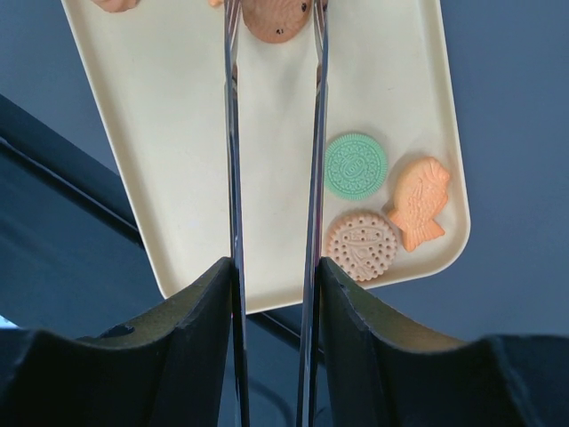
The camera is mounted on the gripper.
open gripper how much for the green round cookie in inches? Use a full sentence.
Answer: To fit around the green round cookie, the fingers should spread 1.6 inches.
Report the depth value at the green round cookie. Answer in inches. Use a full sentence.
Answer: Relative to the camera, the green round cookie sits at a depth of 9.0 inches.
